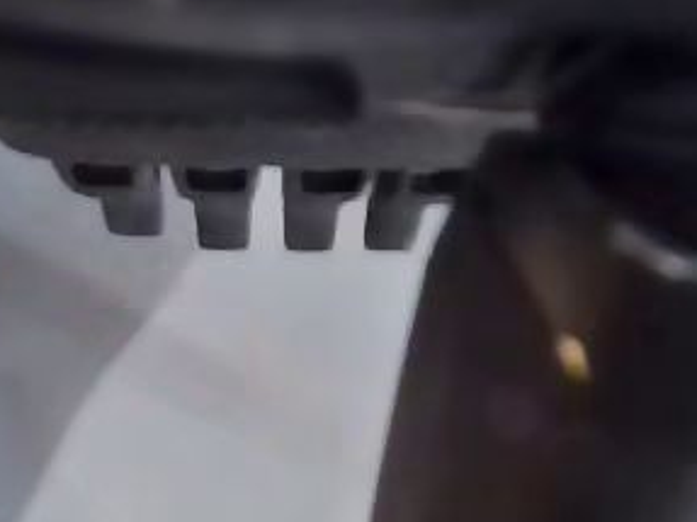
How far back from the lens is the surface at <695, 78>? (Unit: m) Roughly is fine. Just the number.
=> 0.05
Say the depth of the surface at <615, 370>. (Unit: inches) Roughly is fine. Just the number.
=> 2
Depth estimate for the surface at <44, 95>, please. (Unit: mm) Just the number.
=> 59
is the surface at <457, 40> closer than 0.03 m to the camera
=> No
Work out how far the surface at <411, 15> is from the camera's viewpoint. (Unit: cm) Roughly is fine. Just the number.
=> 5
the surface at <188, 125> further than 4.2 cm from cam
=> Yes
